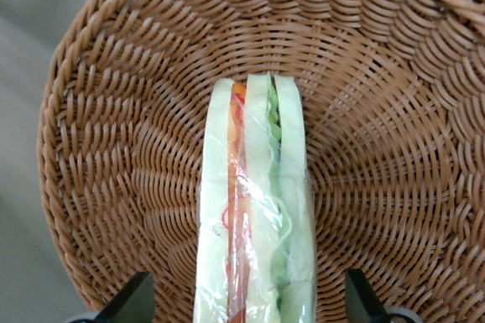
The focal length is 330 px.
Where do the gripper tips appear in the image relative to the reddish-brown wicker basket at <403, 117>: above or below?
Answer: Below.
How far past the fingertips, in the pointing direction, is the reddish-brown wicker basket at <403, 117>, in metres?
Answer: Approx. 0.036m.
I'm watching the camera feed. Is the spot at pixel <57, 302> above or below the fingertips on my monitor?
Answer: Below.
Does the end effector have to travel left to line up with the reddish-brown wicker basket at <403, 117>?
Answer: No.
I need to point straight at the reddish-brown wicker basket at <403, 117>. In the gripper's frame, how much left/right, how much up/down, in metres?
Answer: 0.089m right; 0.069m up.
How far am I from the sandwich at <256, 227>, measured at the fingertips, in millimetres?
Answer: Approx. 42mm.
